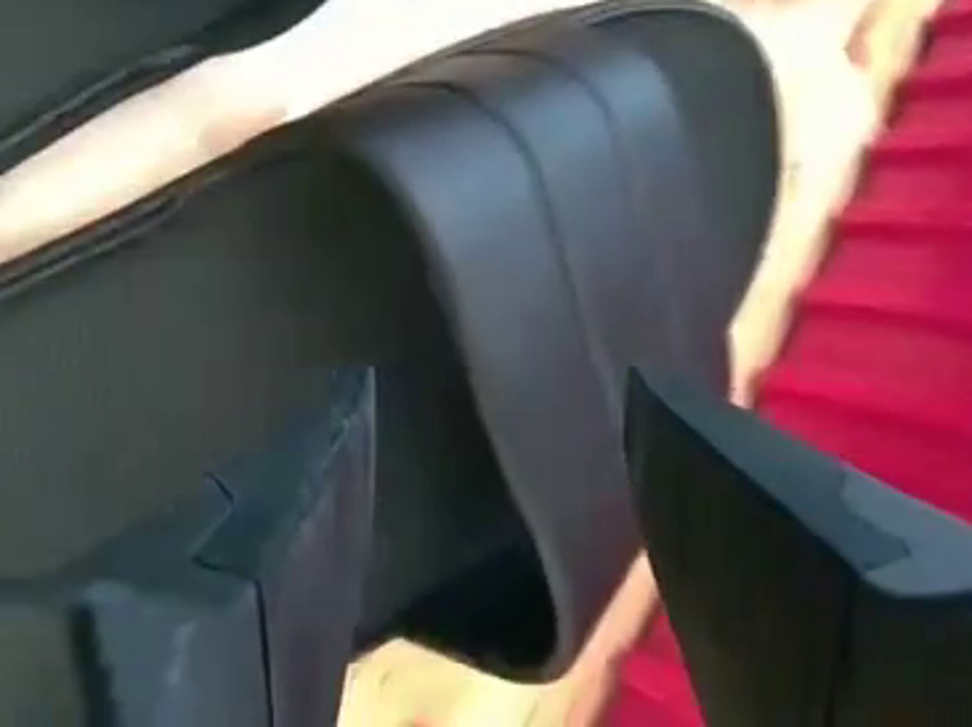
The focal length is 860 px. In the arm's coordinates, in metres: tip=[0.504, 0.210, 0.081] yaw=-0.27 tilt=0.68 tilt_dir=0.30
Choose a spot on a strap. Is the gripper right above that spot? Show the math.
Strap: pixel (574, 277)
Spot straight below the gripper: (306, 348)
Gap right in the picture ≈ 0.025 m
Gap up in the picture ≈ 0.015 m
Picture right, in the arm's axes = (cos(yaw), sin(yaw)) = (cos(-0.27), sin(-0.27)) = (0.964, -0.267)
Picture up, in the arm's axes = (-sin(yaw), cos(yaw)) = (0.267, 0.964)
Move = gap right · picture right + gap up · picture up = 0.025 · (0.964, -0.267) + 0.015 · (0.267, 0.964) = (0.028, 0.008) m
New position = tip + move = (0.504, 0.210) + (0.028, 0.008) = (0.532, 0.218) m
Length of the move = √(0.028² + 0.008²) = 0.029 m
Lined up (within 0.02 m)? 0.029 ≥ 0.02, so no
